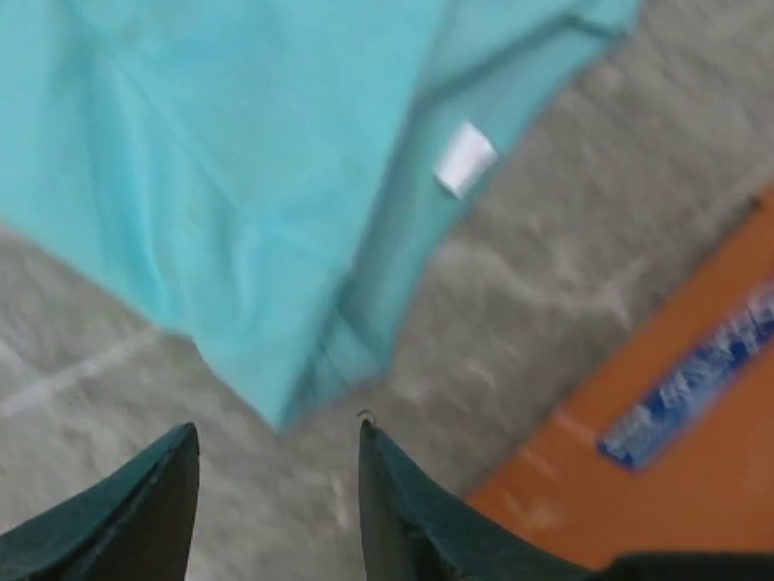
**Question:** Relative to my fingertips, how far to the side is the cloth seen at (215, 132)?
**Answer:** left: 0.027 metres

**Question:** In the direction the gripper is pointing, how far off is the small white neck label seen at (472, 154)?
**Answer:** 0.154 metres

**Question:** What distance along the pointing axis separates the jaws from the cloth seen at (215, 132)?
**Answer:** 0.141 metres

**Question:** lateral delta fingertips to the small white neck label seen at (472, 154)
**Answer:** right: 0.074 metres

